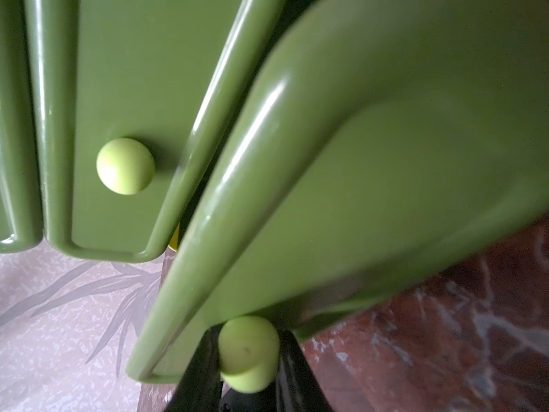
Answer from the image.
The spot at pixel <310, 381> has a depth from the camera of 0.067 m.
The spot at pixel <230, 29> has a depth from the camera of 0.081 m.
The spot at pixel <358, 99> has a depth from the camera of 0.042 m.
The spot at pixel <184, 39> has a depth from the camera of 0.080 m.
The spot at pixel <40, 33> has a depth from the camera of 0.068 m.
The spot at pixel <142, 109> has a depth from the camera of 0.092 m.
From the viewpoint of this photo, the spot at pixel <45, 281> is 0.438 m away.
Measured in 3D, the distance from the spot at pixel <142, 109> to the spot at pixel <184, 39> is 0.032 m.
